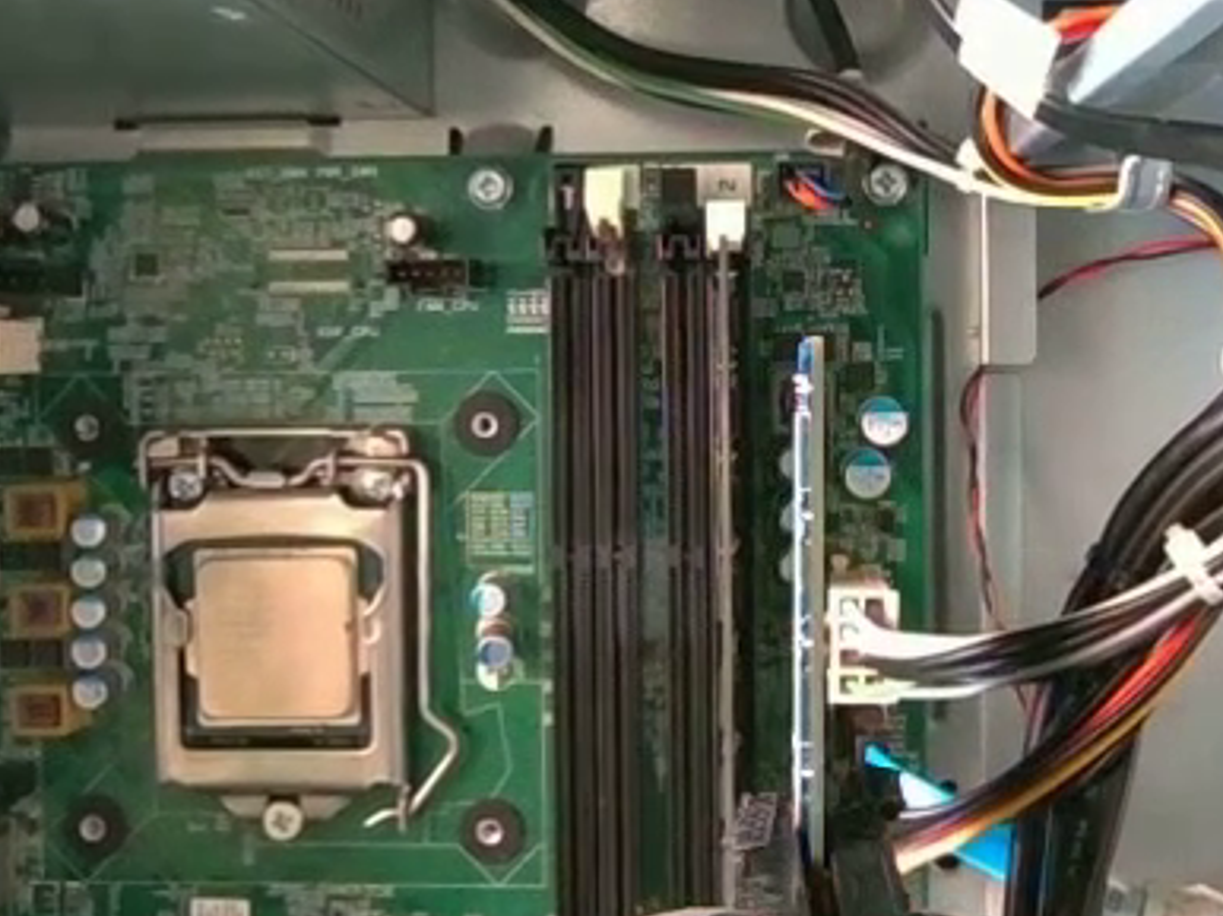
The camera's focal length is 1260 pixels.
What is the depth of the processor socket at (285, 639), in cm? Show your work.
Physical size ≈ 6.7 cm
Endpoints: (285, 432), (285, 797)
Size in the image = 797 - 432 = 365 px
Distance = focal length * physical size / size in the image = 1260 * 6.7 / 365 = 23.1 cm
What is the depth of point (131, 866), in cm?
23.4
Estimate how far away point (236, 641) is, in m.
0.23
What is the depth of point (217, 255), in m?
0.23
